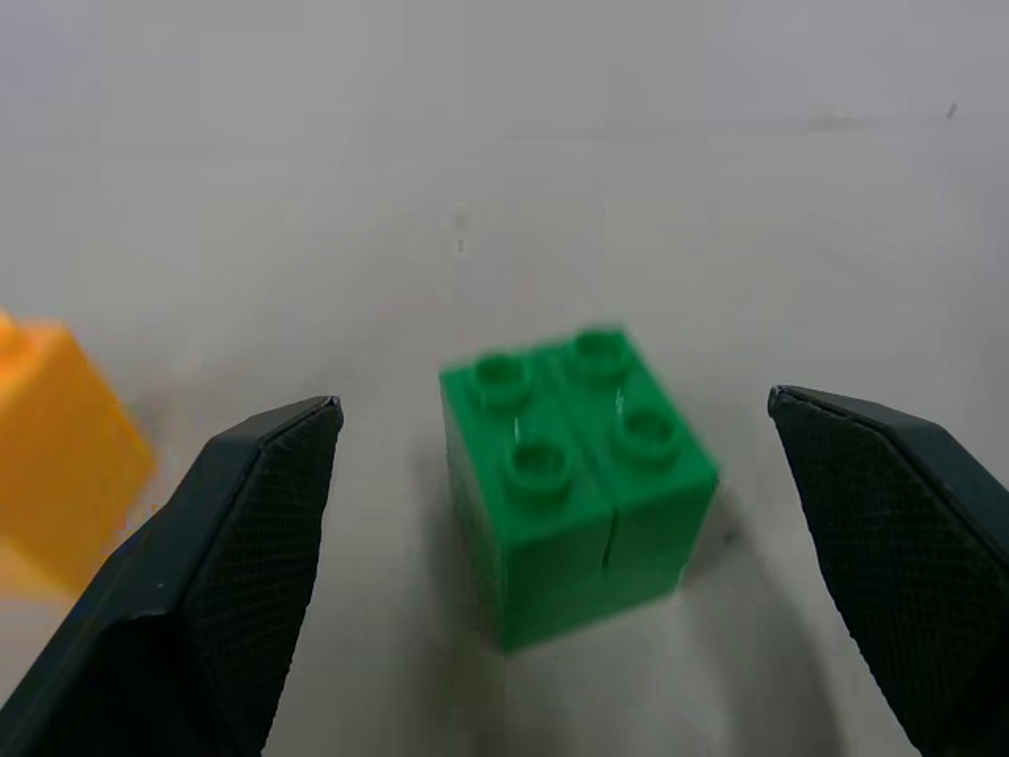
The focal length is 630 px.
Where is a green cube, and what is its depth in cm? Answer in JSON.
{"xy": [571, 475], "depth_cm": 9.0}
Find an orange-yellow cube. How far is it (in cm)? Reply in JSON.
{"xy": [55, 459], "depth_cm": 10.7}
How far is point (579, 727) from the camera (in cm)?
9.6
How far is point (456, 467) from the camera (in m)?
0.114
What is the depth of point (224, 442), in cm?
7.4
